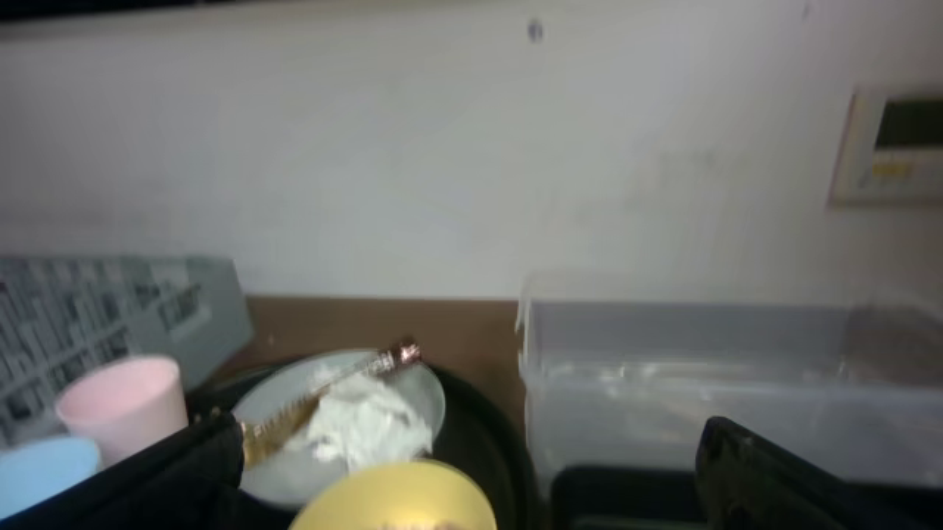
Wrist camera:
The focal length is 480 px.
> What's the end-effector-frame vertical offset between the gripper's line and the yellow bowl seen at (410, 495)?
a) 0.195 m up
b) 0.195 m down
b) 0.195 m down
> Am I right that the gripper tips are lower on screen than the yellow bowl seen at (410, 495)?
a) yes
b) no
b) no
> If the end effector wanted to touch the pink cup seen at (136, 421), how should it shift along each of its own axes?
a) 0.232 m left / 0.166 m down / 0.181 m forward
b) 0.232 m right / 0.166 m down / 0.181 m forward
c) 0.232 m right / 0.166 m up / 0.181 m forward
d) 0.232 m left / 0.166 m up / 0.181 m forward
a) 0.232 m left / 0.166 m down / 0.181 m forward
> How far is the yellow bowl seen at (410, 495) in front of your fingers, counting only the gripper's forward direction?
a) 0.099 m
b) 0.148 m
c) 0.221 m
b) 0.148 m
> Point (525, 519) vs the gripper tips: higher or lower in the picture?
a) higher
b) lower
b) lower
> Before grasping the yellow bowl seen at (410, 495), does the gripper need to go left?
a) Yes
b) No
a) Yes
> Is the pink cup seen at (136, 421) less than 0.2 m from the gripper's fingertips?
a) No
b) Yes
a) No
